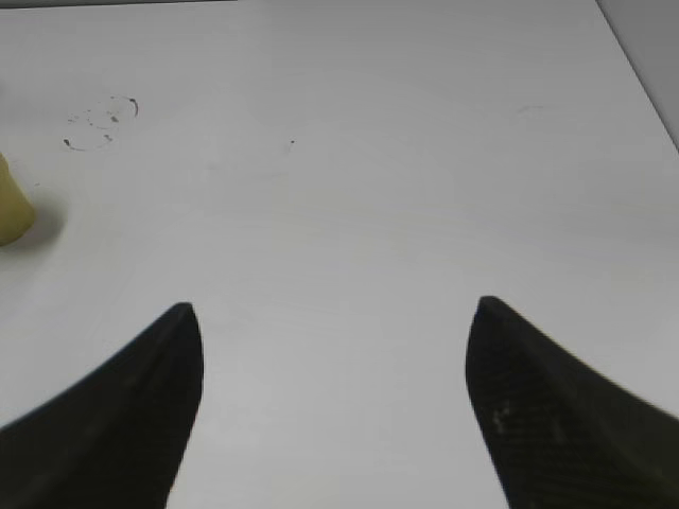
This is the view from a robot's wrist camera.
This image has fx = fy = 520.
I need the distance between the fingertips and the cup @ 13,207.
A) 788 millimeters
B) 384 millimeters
B)
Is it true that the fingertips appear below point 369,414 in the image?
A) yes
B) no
B)
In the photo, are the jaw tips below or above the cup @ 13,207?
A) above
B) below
B)
